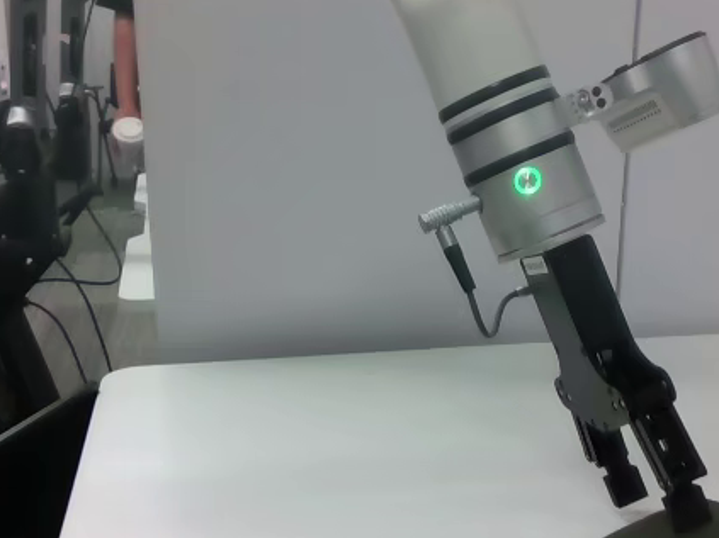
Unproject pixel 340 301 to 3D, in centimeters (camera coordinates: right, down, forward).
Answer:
(-1.6, 2.7, 87.4)

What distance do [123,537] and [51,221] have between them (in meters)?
1.077

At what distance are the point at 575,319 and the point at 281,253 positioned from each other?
36.8cm

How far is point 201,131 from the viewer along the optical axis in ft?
2.697

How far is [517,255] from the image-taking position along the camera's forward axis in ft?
1.771

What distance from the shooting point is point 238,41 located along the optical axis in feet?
2.636

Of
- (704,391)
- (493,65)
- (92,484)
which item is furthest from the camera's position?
(704,391)

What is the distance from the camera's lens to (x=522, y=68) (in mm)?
526

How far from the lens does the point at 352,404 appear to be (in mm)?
749

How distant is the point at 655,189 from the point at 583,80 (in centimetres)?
11.3

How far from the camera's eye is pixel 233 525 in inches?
22.55

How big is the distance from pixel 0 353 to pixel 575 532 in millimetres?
1501

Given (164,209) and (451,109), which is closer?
(451,109)

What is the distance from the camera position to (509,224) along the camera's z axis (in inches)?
20.98

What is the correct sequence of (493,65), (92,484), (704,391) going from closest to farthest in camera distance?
1. (493,65)
2. (92,484)
3. (704,391)

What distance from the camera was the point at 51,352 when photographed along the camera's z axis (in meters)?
2.043

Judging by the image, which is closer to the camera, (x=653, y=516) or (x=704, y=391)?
(x=653, y=516)

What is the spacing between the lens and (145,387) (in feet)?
2.579

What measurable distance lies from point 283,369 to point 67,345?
131.4cm

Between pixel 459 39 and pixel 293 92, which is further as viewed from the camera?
pixel 293 92

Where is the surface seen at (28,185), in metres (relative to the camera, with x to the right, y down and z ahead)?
(-0.490, -0.123, 1.523)

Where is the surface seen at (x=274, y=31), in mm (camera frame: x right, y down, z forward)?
(-66, -183, 804)

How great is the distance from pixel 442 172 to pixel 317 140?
107mm
